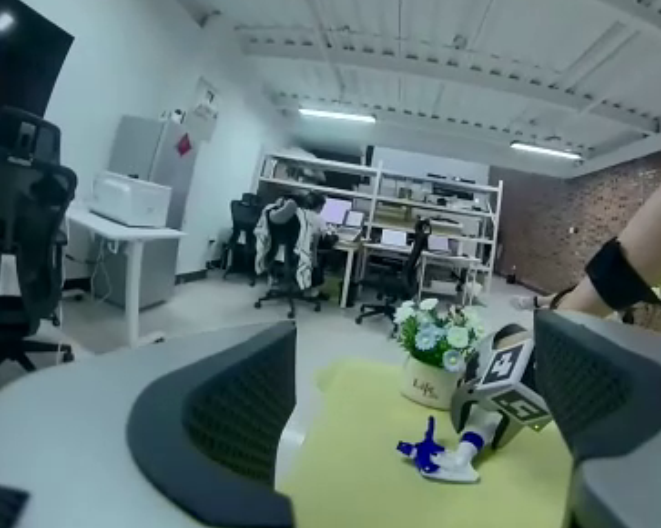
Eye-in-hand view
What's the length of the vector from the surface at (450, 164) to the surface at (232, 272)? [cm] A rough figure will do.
369 cm

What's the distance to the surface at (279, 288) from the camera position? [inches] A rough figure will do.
124 in

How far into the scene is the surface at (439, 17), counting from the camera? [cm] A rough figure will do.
153 cm

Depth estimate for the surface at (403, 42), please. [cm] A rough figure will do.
202 cm

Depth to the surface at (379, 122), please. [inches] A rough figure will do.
153 in

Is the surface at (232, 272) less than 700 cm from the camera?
yep

